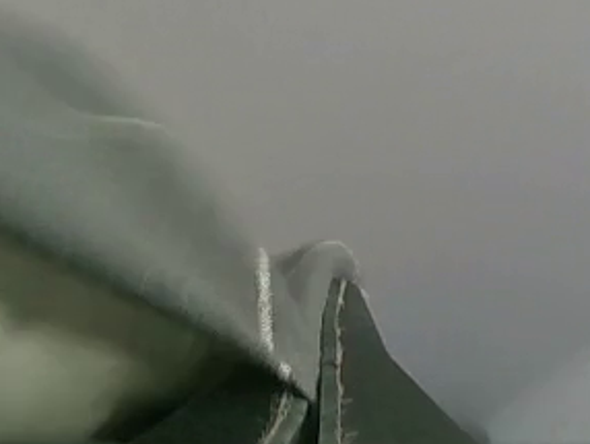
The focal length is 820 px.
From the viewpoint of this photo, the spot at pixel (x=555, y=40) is 56.7 cm away.
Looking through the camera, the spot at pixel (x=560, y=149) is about 62.8 cm away.
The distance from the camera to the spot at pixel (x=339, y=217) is 70.3 cm.
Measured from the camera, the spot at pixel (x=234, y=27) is 59.2 cm away.
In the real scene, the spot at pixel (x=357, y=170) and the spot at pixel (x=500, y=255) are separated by 15.4 cm, point to point.
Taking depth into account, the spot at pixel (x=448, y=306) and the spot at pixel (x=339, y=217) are 14.7 cm apart.
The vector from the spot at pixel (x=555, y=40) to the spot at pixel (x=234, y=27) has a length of 23.2 cm.
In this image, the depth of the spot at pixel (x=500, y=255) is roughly 71.0 cm.
